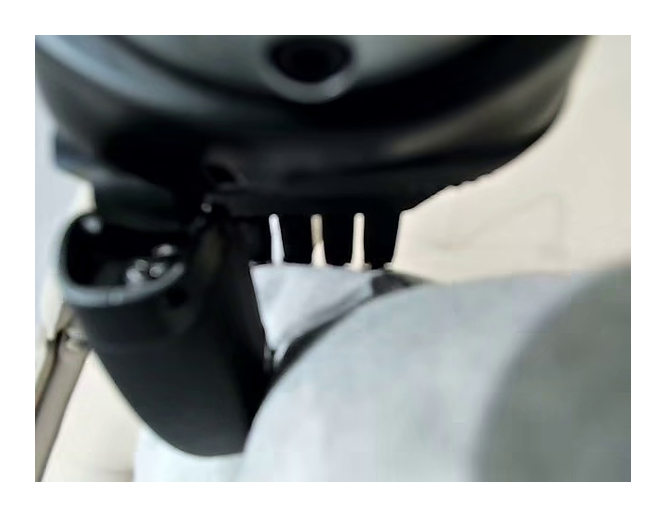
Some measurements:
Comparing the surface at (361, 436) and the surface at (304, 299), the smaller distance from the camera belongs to the surface at (361, 436).
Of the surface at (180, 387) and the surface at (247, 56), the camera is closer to the surface at (247, 56).
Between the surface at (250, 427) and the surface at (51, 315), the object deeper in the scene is the surface at (51, 315).
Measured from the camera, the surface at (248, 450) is 0.082 m away.
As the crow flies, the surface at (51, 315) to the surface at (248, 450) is 0.576 m.
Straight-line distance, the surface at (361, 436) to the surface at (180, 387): 0.045 m.
